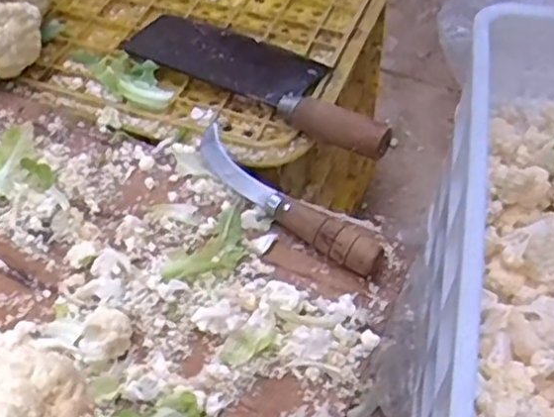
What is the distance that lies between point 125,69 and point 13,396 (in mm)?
420

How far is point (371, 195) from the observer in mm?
941

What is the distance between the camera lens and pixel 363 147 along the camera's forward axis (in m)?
0.56

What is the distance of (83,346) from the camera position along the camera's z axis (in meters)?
0.45

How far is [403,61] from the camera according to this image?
3.708 feet

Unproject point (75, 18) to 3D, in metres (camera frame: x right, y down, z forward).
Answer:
(-0.203, -0.191, 0.713)

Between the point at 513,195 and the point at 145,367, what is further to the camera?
the point at 513,195

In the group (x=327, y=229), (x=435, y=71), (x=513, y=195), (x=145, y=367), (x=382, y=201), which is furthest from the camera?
(x=435, y=71)

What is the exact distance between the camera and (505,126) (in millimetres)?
740

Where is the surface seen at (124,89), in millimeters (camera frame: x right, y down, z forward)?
(-136, -105, 620)

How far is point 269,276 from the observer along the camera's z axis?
1.635 feet

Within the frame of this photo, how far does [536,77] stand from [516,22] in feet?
0.27

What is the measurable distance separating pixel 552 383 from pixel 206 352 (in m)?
0.32

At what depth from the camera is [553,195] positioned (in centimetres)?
74.9

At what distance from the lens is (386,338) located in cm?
77.7

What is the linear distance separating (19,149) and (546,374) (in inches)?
18.63

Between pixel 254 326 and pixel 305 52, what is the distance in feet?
1.00

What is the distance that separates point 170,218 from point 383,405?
0.34m

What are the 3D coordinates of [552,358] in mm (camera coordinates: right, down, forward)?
(234, 127, 571)

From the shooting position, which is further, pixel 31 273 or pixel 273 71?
pixel 273 71

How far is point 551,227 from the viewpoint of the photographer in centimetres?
67.5

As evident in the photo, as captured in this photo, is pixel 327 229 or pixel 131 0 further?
pixel 131 0

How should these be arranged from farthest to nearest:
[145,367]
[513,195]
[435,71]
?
[435,71], [513,195], [145,367]
